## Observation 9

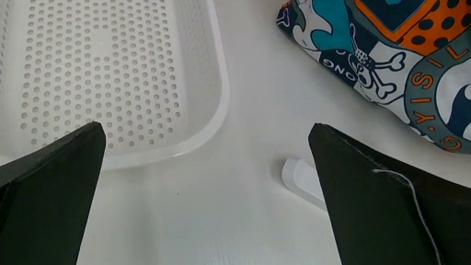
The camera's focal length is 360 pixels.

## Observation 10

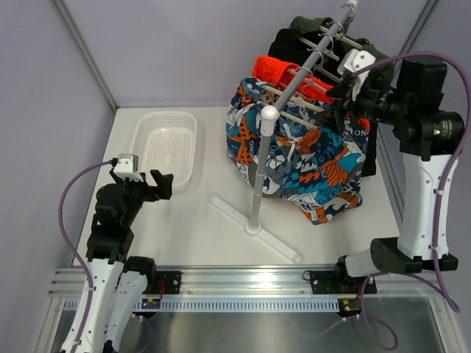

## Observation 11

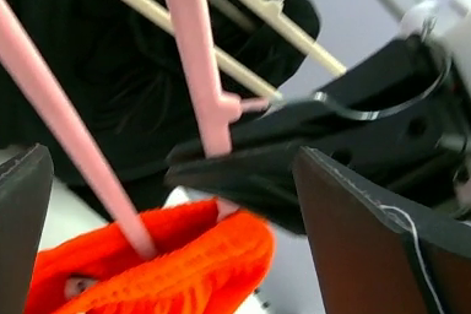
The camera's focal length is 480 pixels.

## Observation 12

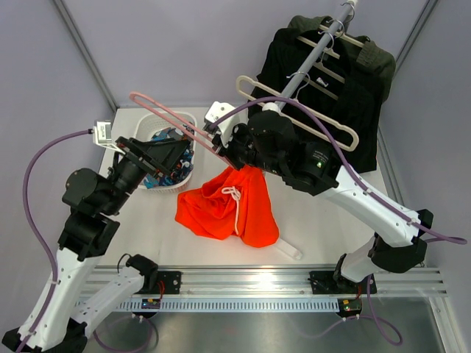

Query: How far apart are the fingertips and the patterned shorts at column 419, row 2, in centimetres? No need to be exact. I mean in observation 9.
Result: Something like 27 cm.
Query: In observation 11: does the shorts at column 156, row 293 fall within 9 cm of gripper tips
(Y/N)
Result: N
